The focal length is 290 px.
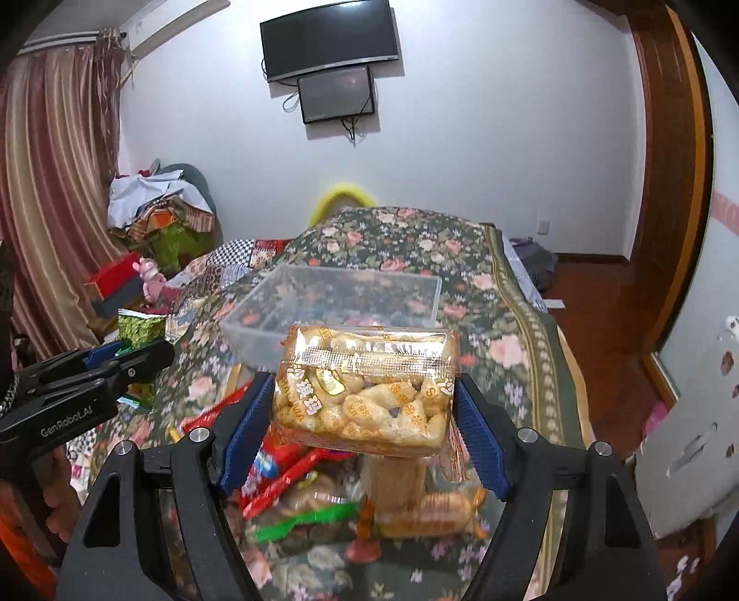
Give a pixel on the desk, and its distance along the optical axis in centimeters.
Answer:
(517, 352), 31.6 centimeters

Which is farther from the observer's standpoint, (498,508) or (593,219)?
(593,219)

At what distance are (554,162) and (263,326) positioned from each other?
181.1 cm

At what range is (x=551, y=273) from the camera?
130.8 cm

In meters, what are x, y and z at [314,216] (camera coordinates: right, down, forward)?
(-0.286, -0.551, 1.665)

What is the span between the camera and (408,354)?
0.105m

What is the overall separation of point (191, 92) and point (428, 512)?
217.8 centimetres

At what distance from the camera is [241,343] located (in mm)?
339

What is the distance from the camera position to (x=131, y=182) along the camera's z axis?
1267mm

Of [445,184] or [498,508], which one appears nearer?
[498,508]

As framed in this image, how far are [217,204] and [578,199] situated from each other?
7.866 feet

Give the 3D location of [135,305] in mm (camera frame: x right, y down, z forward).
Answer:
(-978, -9, 956)

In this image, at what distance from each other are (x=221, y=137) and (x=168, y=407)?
1.730 meters

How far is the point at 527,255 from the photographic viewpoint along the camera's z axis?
1341 mm

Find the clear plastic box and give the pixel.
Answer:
(333, 301)

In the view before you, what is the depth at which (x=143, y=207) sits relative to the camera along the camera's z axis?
121.3 centimetres

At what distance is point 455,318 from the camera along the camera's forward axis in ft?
1.457

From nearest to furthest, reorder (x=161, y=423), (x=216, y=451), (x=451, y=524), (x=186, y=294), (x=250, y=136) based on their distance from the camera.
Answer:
(x=216, y=451), (x=451, y=524), (x=161, y=423), (x=186, y=294), (x=250, y=136)

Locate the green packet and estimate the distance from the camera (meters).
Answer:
[141, 328], 0.145 meters

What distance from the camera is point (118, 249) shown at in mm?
1308
